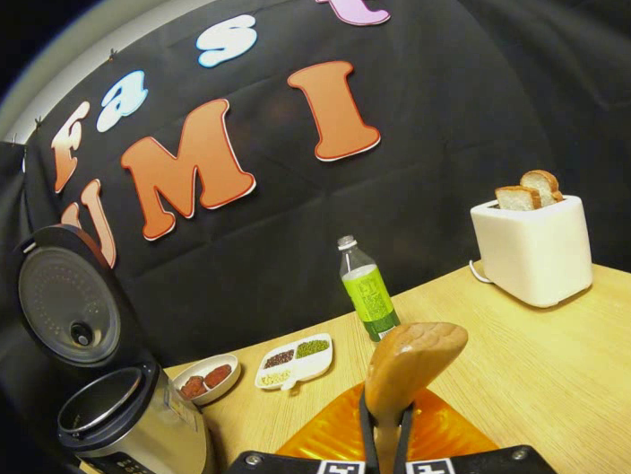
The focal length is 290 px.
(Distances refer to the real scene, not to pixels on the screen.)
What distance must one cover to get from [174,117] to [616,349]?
99.2 centimetres

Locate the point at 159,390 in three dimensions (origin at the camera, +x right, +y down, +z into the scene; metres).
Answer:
(-0.192, 0.185, 0.249)

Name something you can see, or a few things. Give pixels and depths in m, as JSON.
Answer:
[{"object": "wooden table", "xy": [612, 355], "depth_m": 0.150}]

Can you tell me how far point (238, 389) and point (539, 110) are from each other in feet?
3.42

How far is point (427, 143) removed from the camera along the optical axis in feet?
1.98

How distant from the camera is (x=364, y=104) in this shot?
0.61 metres

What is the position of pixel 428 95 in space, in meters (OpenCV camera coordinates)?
(0.253, -0.401, 0.590)

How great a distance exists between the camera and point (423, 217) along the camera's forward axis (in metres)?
0.62

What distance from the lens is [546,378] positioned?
0.624 ft

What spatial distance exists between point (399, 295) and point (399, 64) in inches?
25.81

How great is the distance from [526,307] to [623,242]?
1.565 feet

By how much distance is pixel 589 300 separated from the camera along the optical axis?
25.5 centimetres

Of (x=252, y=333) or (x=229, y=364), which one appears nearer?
(x=229, y=364)

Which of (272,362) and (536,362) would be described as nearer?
(536,362)

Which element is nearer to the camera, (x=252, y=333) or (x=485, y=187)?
(x=485, y=187)

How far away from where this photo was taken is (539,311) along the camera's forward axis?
304 millimetres

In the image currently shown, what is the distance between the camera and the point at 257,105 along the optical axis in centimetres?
62.5

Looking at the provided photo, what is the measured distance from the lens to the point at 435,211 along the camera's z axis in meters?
0.62
